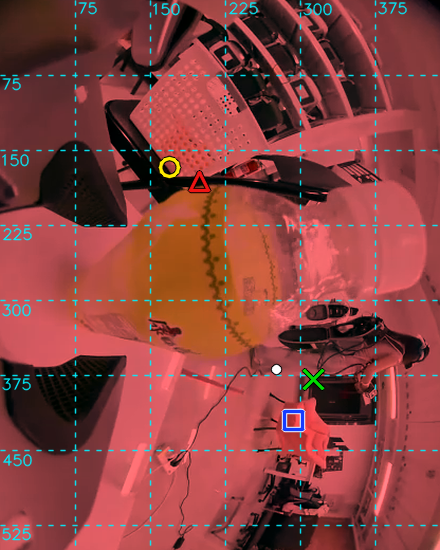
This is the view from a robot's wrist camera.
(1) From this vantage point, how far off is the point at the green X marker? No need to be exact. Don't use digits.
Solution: Five hundred centimetres
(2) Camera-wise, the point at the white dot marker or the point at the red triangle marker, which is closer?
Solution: The point at the red triangle marker
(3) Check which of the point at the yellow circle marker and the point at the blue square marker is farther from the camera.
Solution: The point at the blue square marker
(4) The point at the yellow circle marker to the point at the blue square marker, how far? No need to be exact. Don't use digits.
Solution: Two hundred twenty centimetres
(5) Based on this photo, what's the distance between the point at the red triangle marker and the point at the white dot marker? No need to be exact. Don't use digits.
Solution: One hundred fifty-four centimetres
